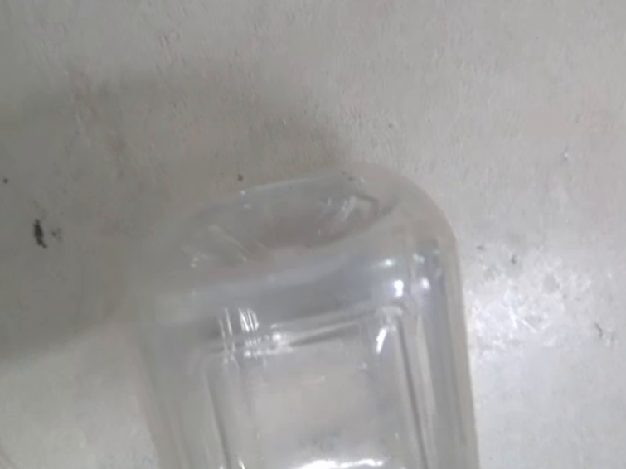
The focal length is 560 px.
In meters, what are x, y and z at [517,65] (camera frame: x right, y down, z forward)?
(0.054, -0.042, 0.144)

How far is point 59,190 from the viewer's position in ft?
0.449

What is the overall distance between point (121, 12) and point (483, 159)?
0.313 feet

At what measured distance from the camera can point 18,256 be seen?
5.45 inches

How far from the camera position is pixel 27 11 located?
129 mm

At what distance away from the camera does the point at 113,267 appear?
14.1 centimetres

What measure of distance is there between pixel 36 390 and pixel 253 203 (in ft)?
0.233

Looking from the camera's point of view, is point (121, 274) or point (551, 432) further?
point (551, 432)

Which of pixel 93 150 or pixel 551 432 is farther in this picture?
pixel 551 432

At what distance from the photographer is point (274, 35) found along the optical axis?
136 mm

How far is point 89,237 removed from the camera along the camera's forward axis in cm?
13.9

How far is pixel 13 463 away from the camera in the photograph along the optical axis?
0.147 meters

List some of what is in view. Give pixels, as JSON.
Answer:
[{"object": "green-capped bottle", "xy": [320, 437]}]

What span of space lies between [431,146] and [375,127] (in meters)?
0.016

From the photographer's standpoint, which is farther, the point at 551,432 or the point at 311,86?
the point at 551,432

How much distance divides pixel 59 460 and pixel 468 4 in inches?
6.02

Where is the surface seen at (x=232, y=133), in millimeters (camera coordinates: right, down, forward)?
(-20, -23, 139)

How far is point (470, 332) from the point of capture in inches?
6.11
